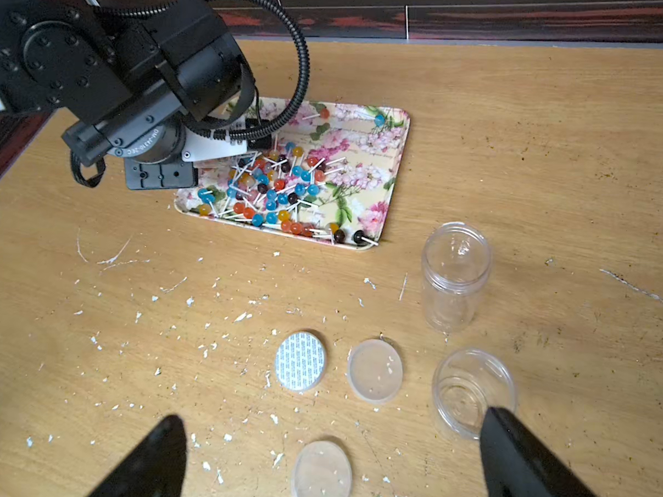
- Where does the candies at (278, 186) sit, left or right, with respect to the gripper?
- left
- Is the flowered tray at (387, 147) sitting left or right of the fingertips?
- right
- Can you tell how far the flowered tray at (387, 147) is from the camera?
- about 498 mm
- Suppose you drive the end effector forward by 600 mm. Would you still come up short of the candies at (278, 186)? True or false?
- false
